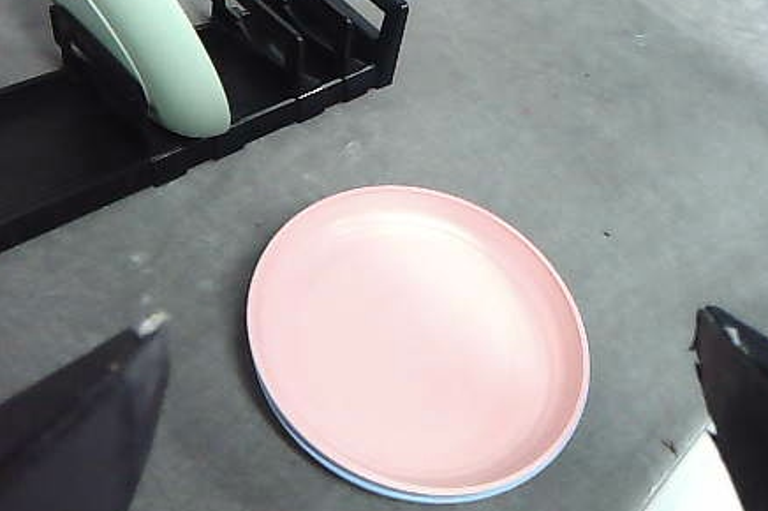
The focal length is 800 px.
Left or right: which way must the jaws travel to line up with the pink plate @ <418, 346>?
Left
how far ahead along the gripper direction is the pink plate @ <418, 346>
Give it in centimeters.
~30.3 centimetres
To have my jaws aim straight at the pink plate @ <418, 346>, which way in my camera view: up or down?
Down
